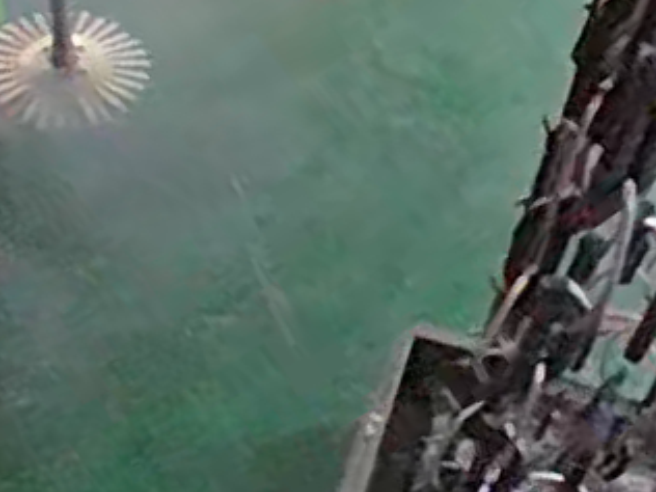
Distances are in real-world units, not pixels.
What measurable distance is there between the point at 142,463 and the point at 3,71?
62.0 centimetres

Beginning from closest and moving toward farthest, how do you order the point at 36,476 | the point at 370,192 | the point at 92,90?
1. the point at 92,90
2. the point at 36,476
3. the point at 370,192

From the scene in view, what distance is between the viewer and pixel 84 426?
178.3 cm

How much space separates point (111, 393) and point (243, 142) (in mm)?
584

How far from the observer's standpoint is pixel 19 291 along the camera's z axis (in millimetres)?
1804

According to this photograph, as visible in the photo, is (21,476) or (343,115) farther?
(343,115)

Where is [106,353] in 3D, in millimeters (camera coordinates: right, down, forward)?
(-334, 163, 1823)

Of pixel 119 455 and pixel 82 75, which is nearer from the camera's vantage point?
pixel 82 75

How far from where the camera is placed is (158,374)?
1822 mm

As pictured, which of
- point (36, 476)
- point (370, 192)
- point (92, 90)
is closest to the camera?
point (92, 90)

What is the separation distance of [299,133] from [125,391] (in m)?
0.595

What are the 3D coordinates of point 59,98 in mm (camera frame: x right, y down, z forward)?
(-348, -191, 1571)

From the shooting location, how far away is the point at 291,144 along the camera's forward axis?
215.5cm

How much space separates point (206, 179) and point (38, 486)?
684 mm

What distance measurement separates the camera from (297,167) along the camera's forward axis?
2.139 metres

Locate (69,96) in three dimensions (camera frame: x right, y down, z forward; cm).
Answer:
(-33.5, -19.4, 157.1)

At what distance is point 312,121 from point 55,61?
2.119ft

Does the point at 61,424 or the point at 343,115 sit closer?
the point at 61,424

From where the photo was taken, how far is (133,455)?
5.943 ft

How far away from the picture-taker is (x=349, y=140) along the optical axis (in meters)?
2.132

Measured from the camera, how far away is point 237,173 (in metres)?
2.165

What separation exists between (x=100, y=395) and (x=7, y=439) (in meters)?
0.151

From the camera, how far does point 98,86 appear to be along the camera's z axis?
1590 millimetres
